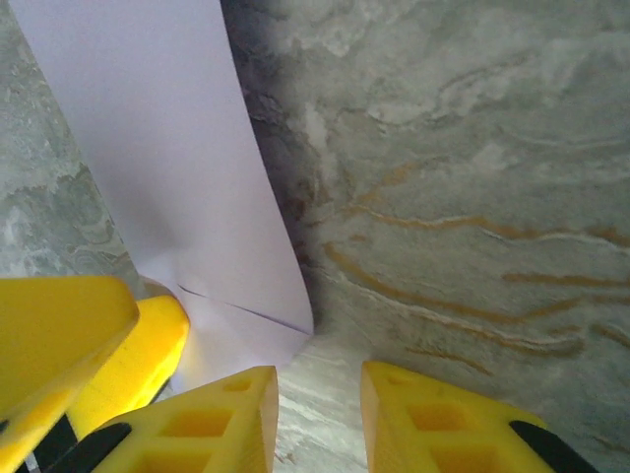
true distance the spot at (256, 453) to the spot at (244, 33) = 3.4 inches
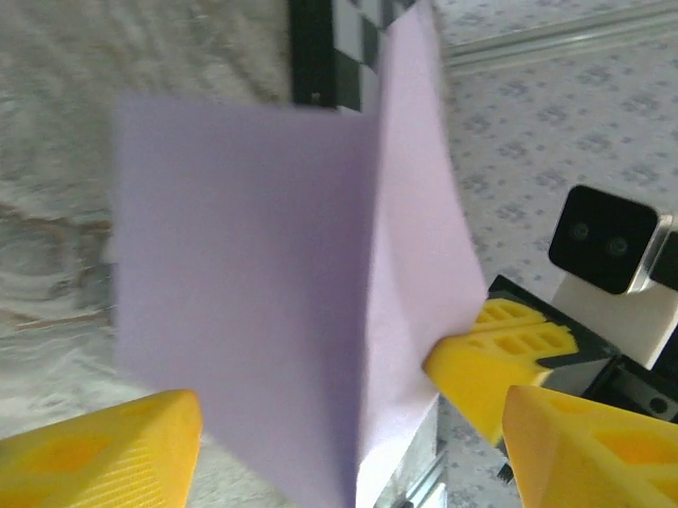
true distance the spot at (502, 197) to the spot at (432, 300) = 26.2 inches
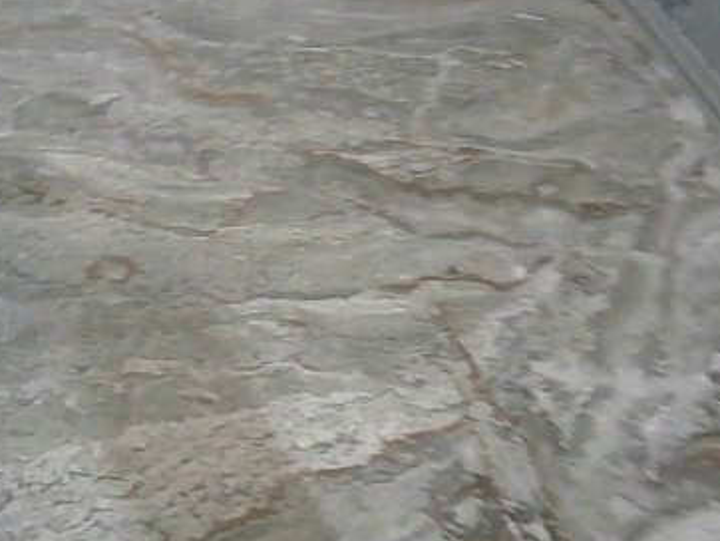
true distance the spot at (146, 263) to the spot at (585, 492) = 5.4 inches
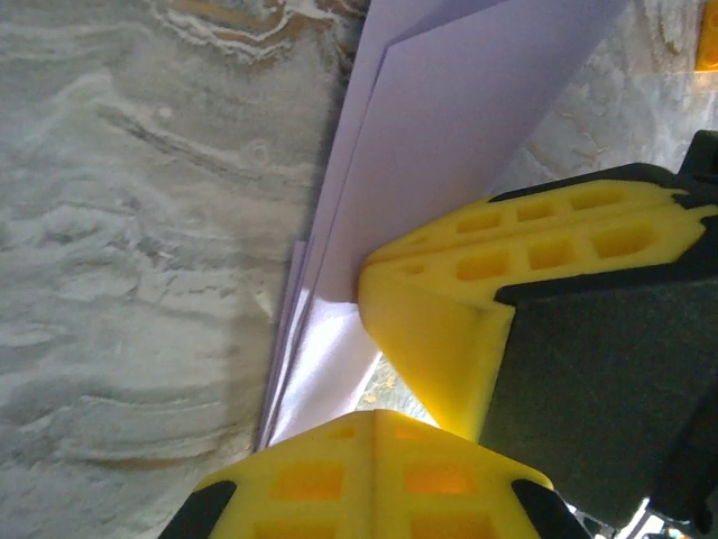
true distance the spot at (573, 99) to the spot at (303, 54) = 4.3 inches
